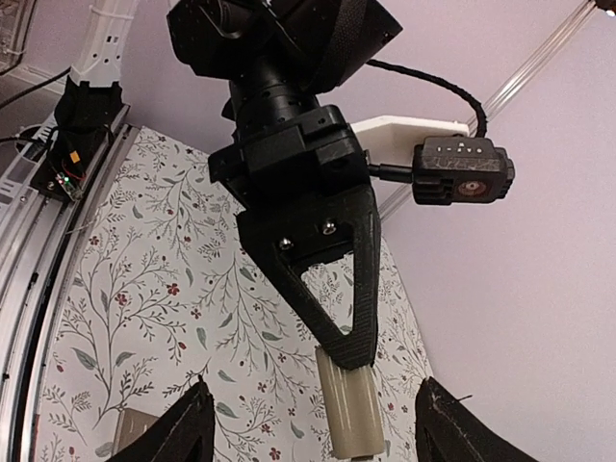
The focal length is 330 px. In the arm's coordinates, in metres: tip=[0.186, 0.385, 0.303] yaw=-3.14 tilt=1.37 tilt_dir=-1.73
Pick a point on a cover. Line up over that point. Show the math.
Cover: pixel (354, 414)
Where the gripper would land: below the image
Error right in the image: about 0.040 m
Error up in the image: about 0.007 m
Image right, in the arm's axes = (cos(yaw), sin(yaw)) = (cos(-3.14), sin(-3.14)) = (-1.000, -0.002)
Image up, in the arm's axes = (-sin(yaw), cos(yaw)) = (0.002, -1.000)
Move = error right * image right + error up * image up = 0.040 * (-1.000, -0.002) + 0.007 * (0.002, -1.000) = (-0.040, -0.007) m
Goal = tip + move = (0.186, 0.385) + (-0.040, -0.007) = (0.146, 0.378) m
Length of the move = sqrt((-0.040)^2 + (-0.007)^2) = 0.041 m
Lined up to begin with (within 0.02 m)? 0.041 >= 0.02, so no
